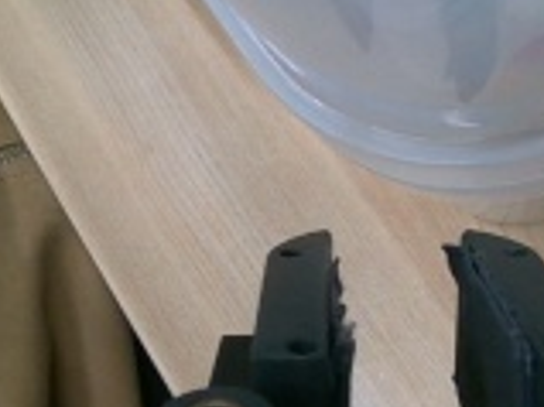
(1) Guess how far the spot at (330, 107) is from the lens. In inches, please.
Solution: About 8.4in from the camera.
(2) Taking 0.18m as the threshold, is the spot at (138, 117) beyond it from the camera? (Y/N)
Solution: Y
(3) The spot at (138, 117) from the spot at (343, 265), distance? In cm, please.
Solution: Around 8.3cm, point to point.
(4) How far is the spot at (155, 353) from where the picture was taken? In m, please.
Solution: About 0.228m.
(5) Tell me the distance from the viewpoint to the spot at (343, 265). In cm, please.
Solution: Roughly 21.0cm from the viewpoint.
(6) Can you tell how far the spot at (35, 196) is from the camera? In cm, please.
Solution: Somewhere near 29.8cm.
